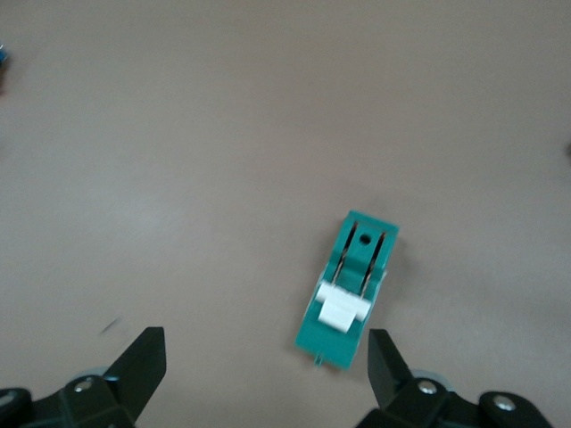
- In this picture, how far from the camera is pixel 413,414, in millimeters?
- 92 millimeters
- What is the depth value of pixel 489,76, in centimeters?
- 35.9 centimeters
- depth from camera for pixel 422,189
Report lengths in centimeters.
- 31.9 centimeters
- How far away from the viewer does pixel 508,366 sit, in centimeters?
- 25.6 centimeters
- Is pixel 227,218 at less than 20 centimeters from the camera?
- no
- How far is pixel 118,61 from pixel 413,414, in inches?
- 19.2 inches
